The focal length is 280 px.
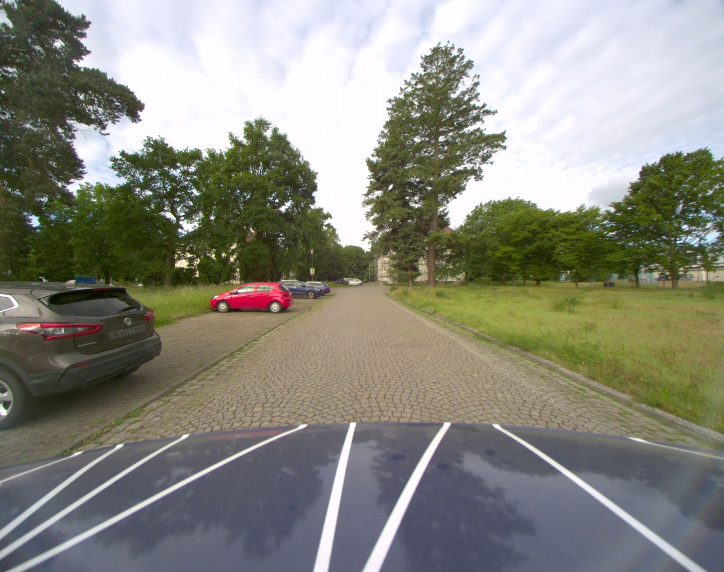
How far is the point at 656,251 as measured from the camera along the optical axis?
27.3 metres

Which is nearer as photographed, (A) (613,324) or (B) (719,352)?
(B) (719,352)

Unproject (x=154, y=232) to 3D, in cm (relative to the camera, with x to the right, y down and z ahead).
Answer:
(-1964, -501, 2566)

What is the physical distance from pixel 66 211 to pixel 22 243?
102 ft

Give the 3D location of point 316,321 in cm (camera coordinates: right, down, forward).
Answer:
(-181, 140, 1102)

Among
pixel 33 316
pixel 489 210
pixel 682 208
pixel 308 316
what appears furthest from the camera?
pixel 489 210

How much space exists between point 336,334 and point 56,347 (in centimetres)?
614

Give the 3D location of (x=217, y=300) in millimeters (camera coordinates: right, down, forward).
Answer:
(-6932, 672, 13086)

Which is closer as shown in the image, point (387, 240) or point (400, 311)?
point (400, 311)

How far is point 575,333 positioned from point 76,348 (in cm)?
991

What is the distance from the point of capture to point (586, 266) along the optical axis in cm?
3415

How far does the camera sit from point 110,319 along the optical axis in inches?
144

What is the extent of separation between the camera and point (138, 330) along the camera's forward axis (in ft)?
13.3

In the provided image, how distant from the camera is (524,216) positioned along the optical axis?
3911cm

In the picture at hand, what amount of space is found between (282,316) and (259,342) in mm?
5574

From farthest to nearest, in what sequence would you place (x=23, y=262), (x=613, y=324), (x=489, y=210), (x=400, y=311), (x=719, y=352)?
1. (x=489, y=210)
2. (x=23, y=262)
3. (x=400, y=311)
4. (x=613, y=324)
5. (x=719, y=352)

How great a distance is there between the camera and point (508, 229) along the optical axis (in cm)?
3918

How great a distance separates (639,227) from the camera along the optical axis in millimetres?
25301

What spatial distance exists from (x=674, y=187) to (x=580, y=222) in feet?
42.5

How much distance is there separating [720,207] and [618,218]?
6.08 meters

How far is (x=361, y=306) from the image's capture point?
1612cm

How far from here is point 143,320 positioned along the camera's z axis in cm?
419

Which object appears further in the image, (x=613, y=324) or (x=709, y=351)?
(x=613, y=324)
